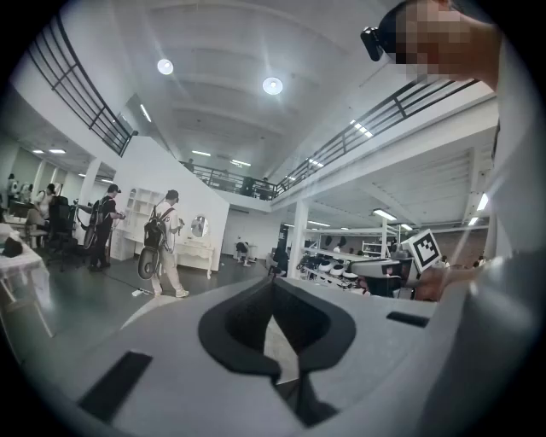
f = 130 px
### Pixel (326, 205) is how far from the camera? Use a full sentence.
Pixel (326, 205) appears at a camera distance of 424.1 centimeters.

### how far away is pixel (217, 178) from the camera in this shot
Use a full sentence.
In camera coordinates, pixel (217, 178) has a depth of 516.4 centimeters.

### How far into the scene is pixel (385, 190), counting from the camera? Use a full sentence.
The distance from the camera to pixel (385, 190) is 242.2 centimeters.

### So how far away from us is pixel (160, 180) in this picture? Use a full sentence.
In this image, the depth of pixel (160, 180) is roughly 281.8 centimeters.

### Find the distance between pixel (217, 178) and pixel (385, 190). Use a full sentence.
distance from pixel (217, 178) to pixel (385, 190) is roughly 577.9 centimeters

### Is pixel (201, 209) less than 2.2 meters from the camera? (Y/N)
N

